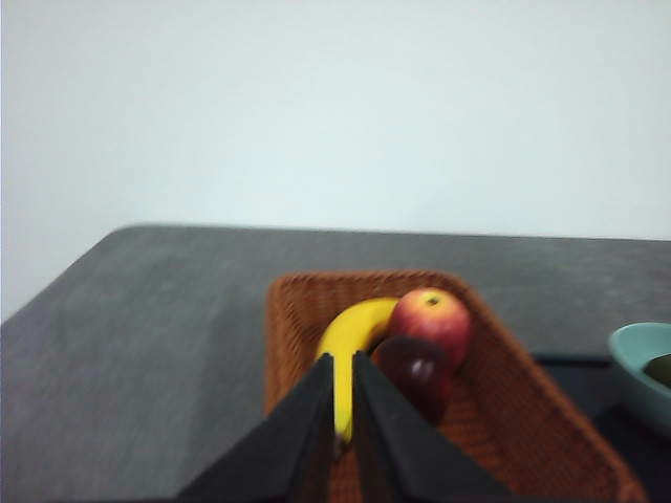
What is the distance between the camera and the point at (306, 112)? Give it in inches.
27.1 in

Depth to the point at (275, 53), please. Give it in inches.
25.7 in

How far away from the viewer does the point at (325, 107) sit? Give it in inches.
27.0 in

